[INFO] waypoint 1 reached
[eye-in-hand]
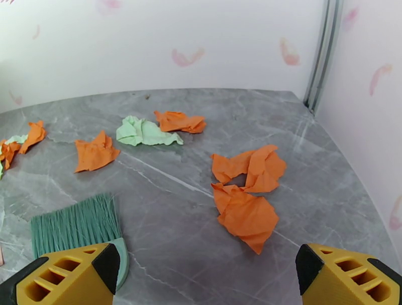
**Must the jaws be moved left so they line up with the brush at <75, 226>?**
yes

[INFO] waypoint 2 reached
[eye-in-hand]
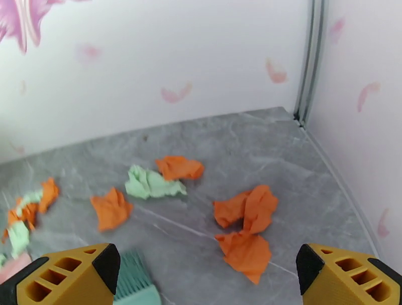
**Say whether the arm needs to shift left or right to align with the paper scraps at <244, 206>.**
right

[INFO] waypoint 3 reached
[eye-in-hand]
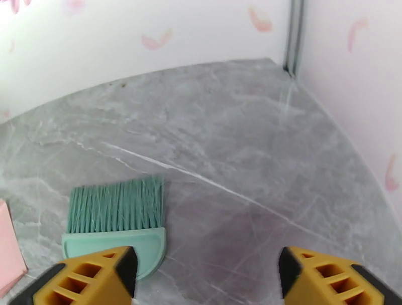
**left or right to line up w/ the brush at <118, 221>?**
left

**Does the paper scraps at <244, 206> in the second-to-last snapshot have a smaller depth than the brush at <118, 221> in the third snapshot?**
no

